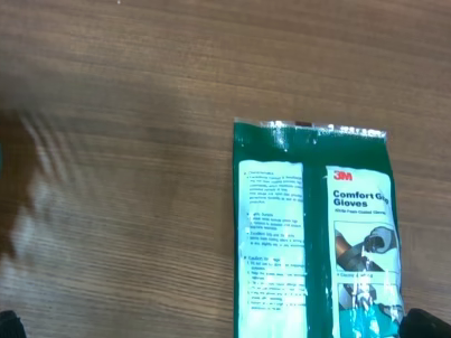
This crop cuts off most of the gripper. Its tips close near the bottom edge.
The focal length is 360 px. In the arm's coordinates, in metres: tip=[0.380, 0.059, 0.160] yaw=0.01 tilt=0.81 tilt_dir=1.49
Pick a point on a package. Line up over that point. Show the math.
Package: at (317, 292)
Where the gripper would land: (188, 333)
Offset right in the image ≈ 0.090 m
Offset up in the image ≈ 0.028 m
Image right, in the arm's axes = (cos(yaw), sin(yaw)) = (cos(0.01), sin(0.01)) = (1.000, 0.010)
Image up, in the arm's axes = (-sin(yaw), cos(yaw)) = (-0.010, 1.000)
Move = offset right * image right + offset up * image up = 0.090 * (1.000, 0.010) + 0.028 * (-0.010, 1.000) = (0.090, 0.029) m
New position = tip + move = (0.380, 0.059) + (0.090, 0.029) = (0.470, 0.088) m
Distance to move = sqrt(0.090^2 + 0.029^2) = 0.095 m
Lined up before the move (within 0.02 m)? 0.095 >= 0.02, so no
